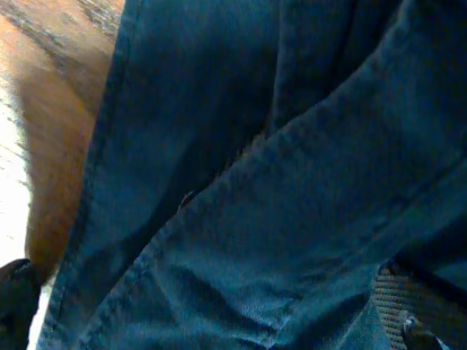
Sideways and up-down adjustment to point the claw at the cloth at (371, 54)? Round it.
Answer: right: 4 cm; up: 6 cm
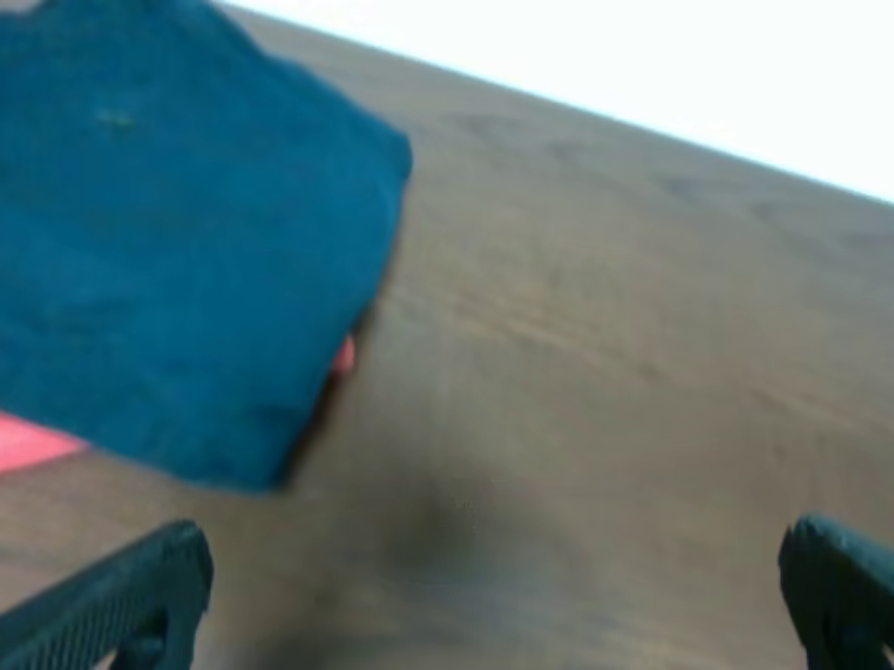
Sideways and up-down adjustment to point the claw at the cloth at (151, 185)? Round it.
Answer: left: 17 cm; up: 1 cm
